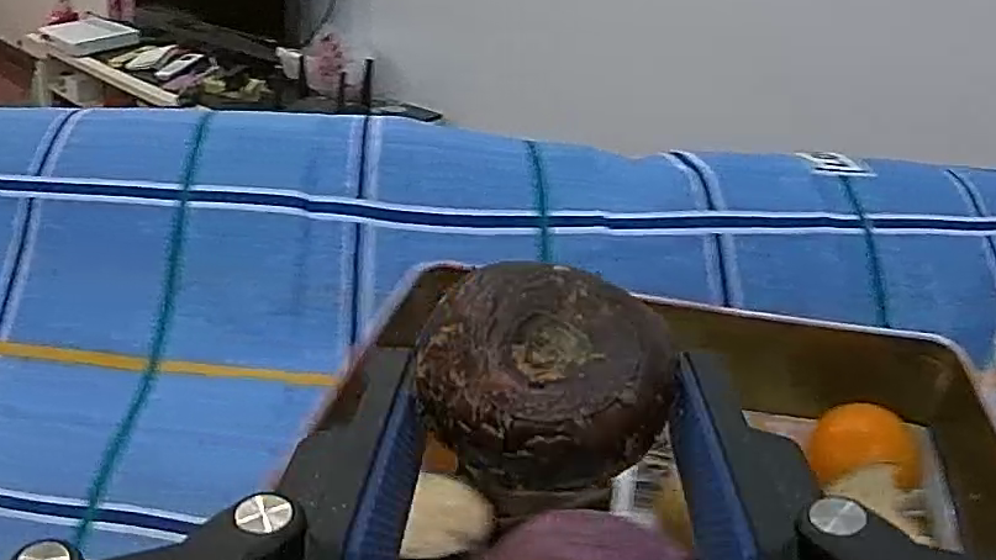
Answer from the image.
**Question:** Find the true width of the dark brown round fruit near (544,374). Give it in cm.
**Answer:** 3.8 cm, roughly.

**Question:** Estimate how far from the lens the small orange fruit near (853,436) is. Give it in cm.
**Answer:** 21.8 cm, roughly.

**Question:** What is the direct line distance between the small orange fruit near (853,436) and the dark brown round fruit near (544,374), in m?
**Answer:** Best guess: 0.160 m.

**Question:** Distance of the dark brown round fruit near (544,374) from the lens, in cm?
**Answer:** I'd estimate 10.5 cm.

